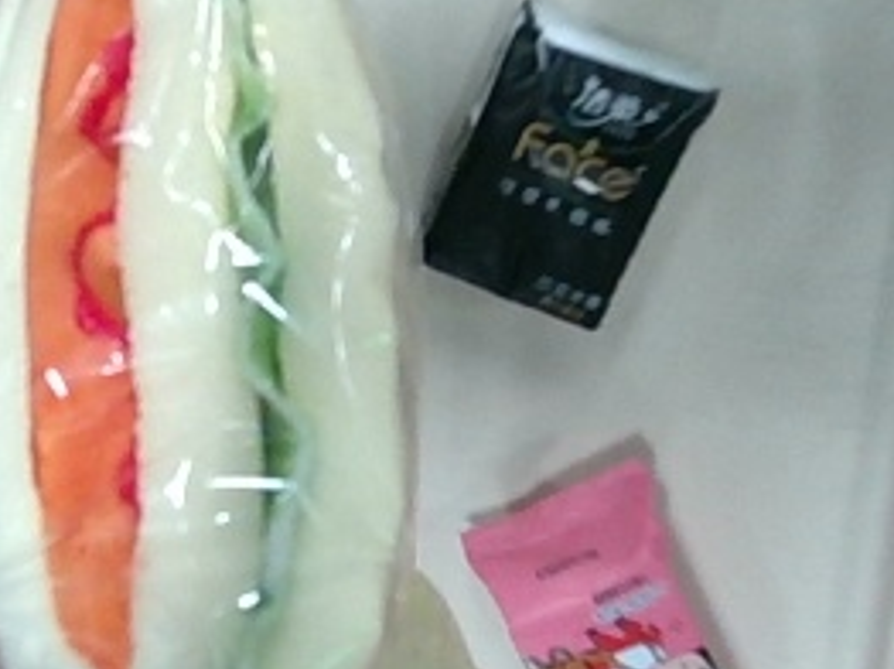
Moving the sandwich over to the black packet at (571,162) requires a horizontal shift in the frame to the right.
toward the black packet at (571,162), the camera-relative depth direction for the sandwich: farther
The pink snack packet at (626,636) is the target; the vertical direction the sandwich needs to travel in the image is down.
